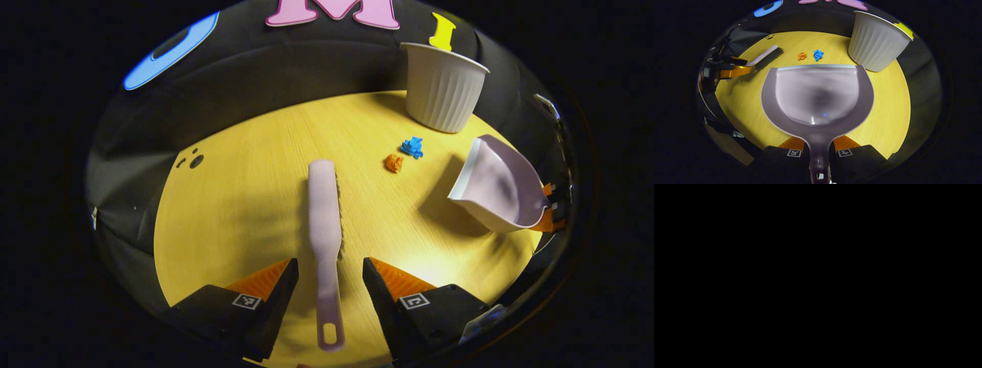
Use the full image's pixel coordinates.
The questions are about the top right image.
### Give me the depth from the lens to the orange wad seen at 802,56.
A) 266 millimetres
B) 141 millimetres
A

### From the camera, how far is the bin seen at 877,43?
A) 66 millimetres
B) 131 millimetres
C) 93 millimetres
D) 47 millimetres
B

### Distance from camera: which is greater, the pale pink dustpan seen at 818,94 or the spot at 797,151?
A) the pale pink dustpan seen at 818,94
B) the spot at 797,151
A

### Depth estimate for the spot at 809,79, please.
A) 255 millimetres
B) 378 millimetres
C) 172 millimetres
C

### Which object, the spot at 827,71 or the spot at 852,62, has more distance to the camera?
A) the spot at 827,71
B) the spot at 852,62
B

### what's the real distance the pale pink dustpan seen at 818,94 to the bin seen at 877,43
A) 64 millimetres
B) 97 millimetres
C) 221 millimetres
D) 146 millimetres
C

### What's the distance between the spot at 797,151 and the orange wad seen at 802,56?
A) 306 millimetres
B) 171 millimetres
A

